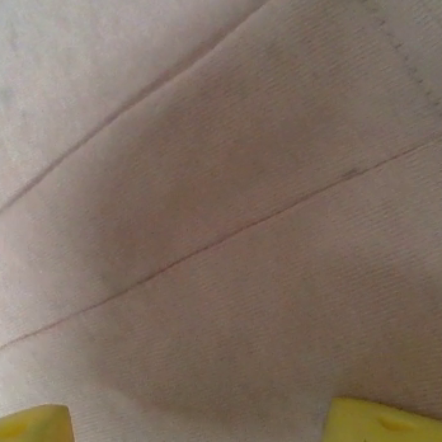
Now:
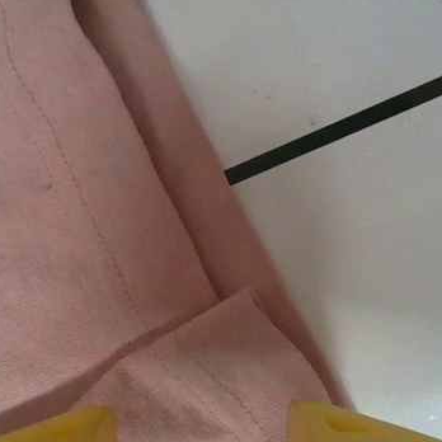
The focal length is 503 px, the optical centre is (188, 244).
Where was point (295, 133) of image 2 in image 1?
out of view
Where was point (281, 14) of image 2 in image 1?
out of view
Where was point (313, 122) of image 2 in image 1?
out of view
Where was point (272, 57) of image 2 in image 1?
out of view
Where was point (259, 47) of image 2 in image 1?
out of view
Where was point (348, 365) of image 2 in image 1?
out of view
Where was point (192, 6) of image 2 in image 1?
out of view
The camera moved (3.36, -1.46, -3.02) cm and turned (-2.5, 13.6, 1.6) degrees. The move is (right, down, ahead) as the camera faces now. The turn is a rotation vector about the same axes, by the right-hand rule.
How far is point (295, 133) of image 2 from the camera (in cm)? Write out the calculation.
Match in image 1: out of view, so can't triangulate
Estimated depth ≈ 11.8 cm
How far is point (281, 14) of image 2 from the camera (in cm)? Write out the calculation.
Match in image 1: out of view, so can't triangulate
Estimated depth ≈ 11.7 cm
